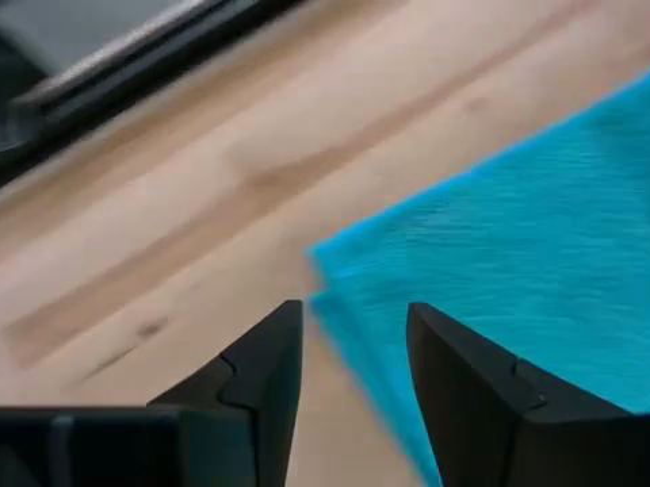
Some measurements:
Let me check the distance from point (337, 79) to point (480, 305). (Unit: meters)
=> 0.136 meters
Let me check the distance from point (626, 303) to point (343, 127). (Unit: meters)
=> 0.155 meters
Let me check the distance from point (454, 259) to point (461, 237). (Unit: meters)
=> 0.011 meters
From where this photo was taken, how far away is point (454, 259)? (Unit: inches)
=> 8.0 inches
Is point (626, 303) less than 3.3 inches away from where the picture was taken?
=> no
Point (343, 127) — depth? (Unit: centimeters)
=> 22.6 centimeters
